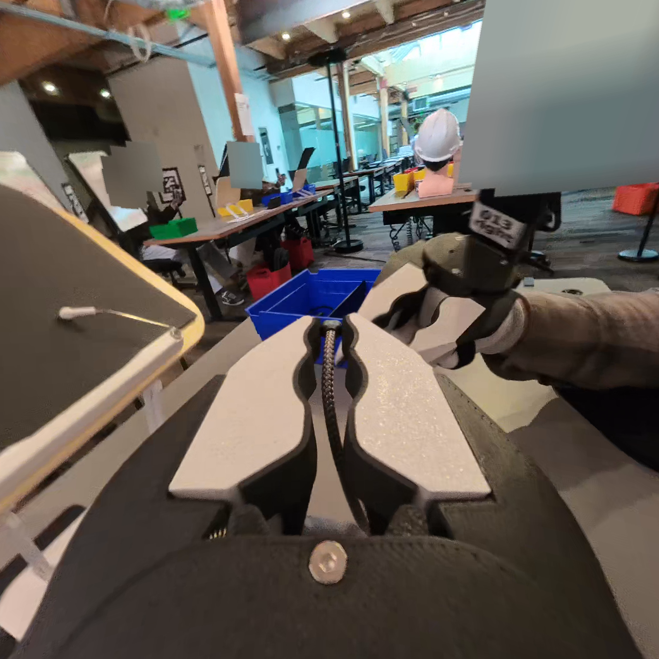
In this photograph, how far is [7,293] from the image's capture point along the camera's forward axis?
0.268 meters

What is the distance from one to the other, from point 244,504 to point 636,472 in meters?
0.402

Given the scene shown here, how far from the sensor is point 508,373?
12.83 inches

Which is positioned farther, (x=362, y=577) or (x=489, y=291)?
(x=489, y=291)

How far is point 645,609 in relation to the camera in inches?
8.17

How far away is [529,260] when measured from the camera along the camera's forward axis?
2.520 m

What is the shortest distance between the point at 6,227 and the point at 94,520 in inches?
15.65

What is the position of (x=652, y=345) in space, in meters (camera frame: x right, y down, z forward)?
(0.313, 0.016, 0.300)

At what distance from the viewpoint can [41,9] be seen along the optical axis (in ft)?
12.802

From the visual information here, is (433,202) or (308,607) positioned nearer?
(308,607)

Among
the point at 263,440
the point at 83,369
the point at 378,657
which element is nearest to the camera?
the point at 378,657

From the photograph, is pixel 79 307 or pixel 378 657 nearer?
pixel 378 657

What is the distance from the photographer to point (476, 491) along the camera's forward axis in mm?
61

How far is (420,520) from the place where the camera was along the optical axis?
5.5cm

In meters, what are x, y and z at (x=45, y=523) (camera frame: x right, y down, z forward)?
(-0.329, 0.225, 0.350)

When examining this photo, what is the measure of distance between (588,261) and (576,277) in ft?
1.175

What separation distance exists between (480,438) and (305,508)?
11.55 inches

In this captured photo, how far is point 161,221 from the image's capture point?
255.5 cm

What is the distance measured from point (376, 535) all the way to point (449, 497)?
0.270m

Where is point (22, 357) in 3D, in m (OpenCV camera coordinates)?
(-0.237, 0.022, 0.241)

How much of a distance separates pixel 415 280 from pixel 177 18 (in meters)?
5.640

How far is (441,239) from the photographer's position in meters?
0.262

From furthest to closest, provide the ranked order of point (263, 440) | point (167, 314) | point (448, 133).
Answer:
1. point (448, 133)
2. point (167, 314)
3. point (263, 440)
